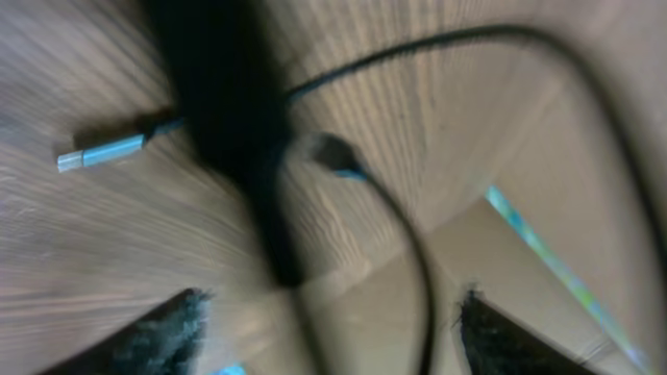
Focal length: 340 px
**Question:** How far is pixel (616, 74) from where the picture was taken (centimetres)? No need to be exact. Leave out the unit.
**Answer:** 41

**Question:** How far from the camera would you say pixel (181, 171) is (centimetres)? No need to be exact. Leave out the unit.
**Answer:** 18

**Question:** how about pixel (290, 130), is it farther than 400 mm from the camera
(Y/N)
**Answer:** N

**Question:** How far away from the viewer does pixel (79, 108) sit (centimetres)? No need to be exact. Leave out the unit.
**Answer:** 12

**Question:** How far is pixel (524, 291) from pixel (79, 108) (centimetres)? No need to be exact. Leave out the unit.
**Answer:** 96

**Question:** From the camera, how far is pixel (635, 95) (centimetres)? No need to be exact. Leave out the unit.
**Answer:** 40

